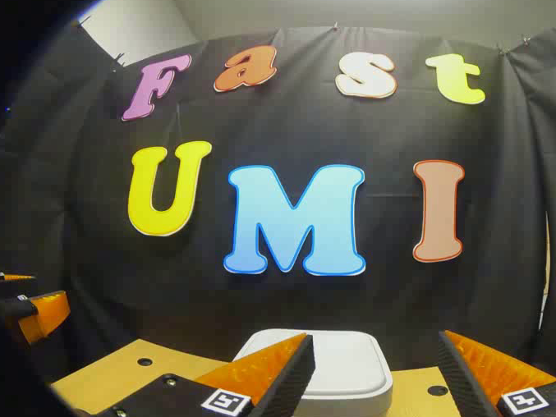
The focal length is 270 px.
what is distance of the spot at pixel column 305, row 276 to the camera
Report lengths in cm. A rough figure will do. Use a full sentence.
From where the picture was taken, the spot at pixel column 305, row 276 is about 61 centimetres away.
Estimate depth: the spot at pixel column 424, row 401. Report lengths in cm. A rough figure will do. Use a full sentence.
The camera sees the spot at pixel column 424, row 401 at a depth of 39 centimetres.
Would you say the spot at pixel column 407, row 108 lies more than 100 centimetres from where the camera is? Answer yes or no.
No
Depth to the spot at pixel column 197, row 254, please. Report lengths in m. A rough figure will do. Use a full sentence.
The camera sees the spot at pixel column 197, row 254 at a depth of 0.69 metres.
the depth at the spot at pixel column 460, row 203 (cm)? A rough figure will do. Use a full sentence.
Relative to the camera, the spot at pixel column 460, row 203 sits at a depth of 56 centimetres.
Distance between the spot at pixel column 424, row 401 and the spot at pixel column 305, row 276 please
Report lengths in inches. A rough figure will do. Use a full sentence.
The vector from the spot at pixel column 424, row 401 to the spot at pixel column 305, row 276 has a length of 19 inches.
